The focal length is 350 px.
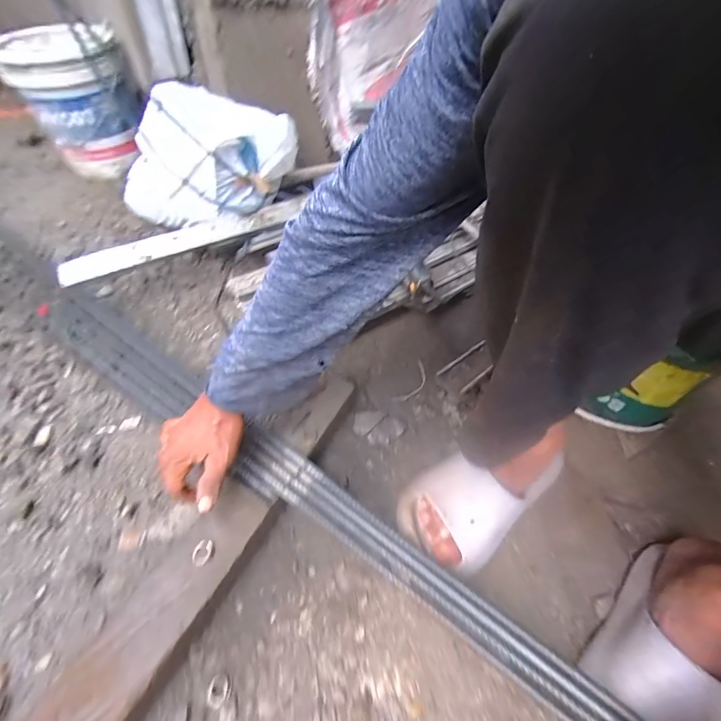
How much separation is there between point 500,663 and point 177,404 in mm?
509

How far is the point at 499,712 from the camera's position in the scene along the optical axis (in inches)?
14.20

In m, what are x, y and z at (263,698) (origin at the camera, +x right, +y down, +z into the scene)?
(-0.100, 0.346, 0.361)

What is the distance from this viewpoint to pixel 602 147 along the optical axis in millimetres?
150

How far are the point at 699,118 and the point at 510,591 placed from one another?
482mm

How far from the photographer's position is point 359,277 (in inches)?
14.24

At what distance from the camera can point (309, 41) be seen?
0.823 m

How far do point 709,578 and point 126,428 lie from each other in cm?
75.5

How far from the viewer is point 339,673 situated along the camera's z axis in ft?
1.223

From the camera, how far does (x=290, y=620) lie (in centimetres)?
39.8

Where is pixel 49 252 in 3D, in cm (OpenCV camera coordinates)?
(-74.2, -25.8, 84.1)

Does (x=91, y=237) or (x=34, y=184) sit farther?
(x=34, y=184)

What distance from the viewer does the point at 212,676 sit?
1.206ft

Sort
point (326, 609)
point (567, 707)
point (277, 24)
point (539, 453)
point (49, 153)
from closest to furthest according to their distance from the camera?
point (567, 707), point (326, 609), point (539, 453), point (277, 24), point (49, 153)

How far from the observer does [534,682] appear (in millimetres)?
323

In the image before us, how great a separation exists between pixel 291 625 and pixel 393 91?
1.691 ft

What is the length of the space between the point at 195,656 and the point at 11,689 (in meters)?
0.177

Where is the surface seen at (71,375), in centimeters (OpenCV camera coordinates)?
(-51.1, 2.7, 62.2)

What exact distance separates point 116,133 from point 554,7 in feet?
4.105

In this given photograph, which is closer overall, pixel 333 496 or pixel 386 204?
pixel 386 204

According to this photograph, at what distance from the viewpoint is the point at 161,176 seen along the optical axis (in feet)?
2.650

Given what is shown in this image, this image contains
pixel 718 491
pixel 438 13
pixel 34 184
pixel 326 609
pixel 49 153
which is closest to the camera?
pixel 438 13

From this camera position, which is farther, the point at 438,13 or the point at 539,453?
the point at 539,453
